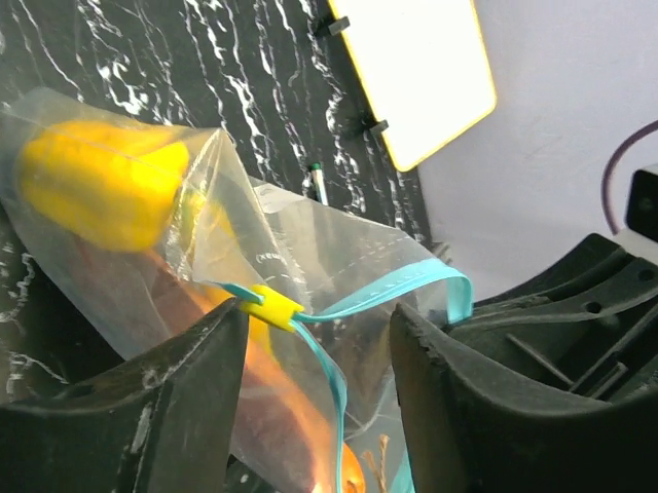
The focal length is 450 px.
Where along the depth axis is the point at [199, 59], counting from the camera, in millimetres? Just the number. 410
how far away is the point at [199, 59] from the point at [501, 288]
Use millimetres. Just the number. 675
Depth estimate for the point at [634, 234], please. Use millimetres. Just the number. 265
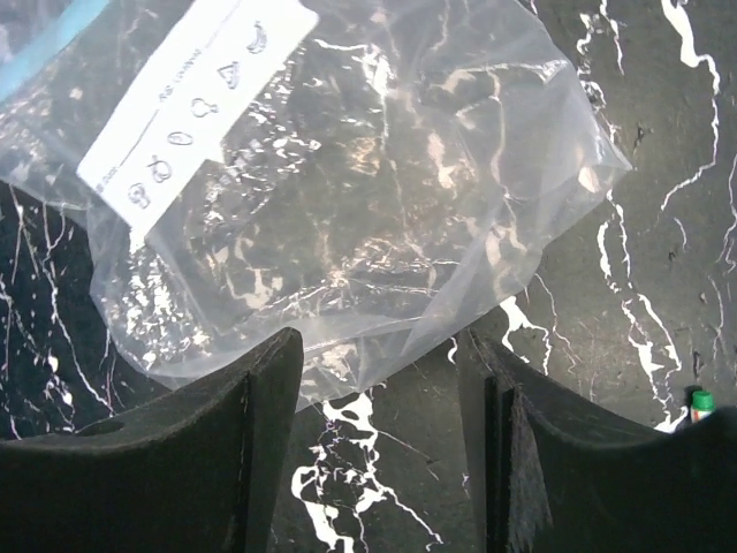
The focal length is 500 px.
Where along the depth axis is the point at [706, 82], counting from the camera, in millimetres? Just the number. 224
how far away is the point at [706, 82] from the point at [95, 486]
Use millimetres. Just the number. 279
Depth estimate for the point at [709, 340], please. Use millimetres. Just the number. 237
